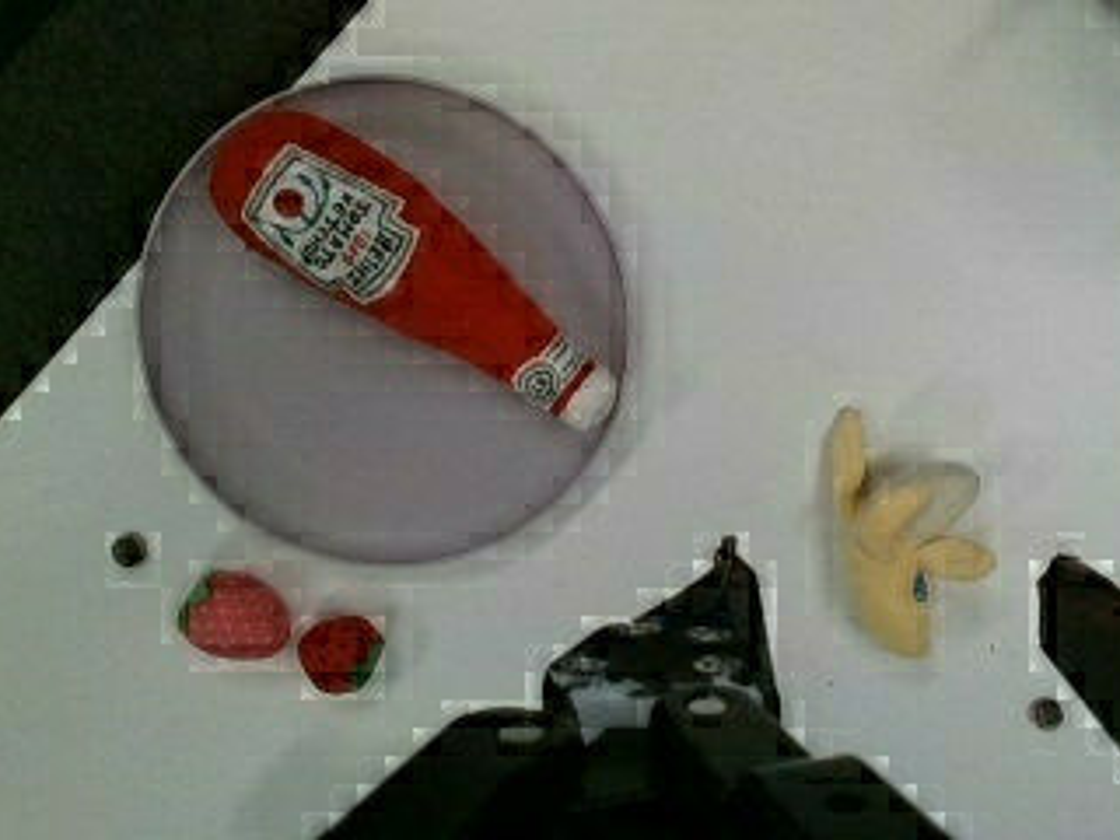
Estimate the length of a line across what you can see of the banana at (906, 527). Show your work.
Real size ≈ 6.5 cm
Edge pixels: (839, 542), (962, 515)
Size in pixels = √((962 - 839)² + (542 - 515)²) = 126 px
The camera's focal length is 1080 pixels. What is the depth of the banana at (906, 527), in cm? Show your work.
Distance from the camera = focal length × real size / size in pixels = 1080 × 6.5 / 126 = 55.7 cm
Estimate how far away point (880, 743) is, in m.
0.555
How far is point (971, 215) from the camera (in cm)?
55.6
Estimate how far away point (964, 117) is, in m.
0.557
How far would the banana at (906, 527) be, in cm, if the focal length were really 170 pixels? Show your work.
Distance from the camera = focal length × real size / size in pixels = 170 × 6.5 / 126 = 8.8 cm
